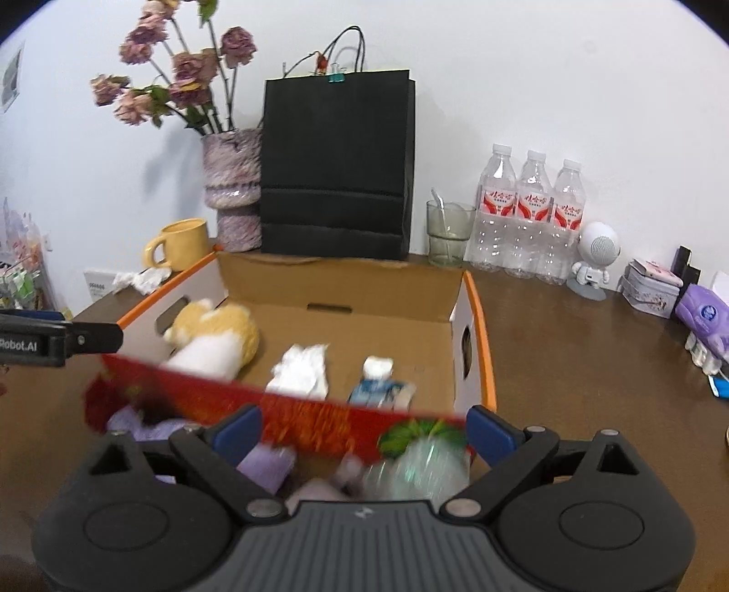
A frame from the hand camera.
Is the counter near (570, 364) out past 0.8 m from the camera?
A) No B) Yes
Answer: A)
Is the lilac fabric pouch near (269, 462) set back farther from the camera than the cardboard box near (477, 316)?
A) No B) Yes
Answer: A)
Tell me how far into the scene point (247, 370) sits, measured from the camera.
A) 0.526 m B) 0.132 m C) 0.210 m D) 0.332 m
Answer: D)
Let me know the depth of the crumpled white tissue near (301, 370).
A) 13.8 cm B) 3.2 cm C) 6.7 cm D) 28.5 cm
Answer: D)
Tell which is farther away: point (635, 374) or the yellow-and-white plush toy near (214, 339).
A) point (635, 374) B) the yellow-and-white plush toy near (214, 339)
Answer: A)
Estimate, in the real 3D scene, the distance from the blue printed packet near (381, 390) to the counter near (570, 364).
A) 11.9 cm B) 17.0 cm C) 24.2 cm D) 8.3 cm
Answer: C)
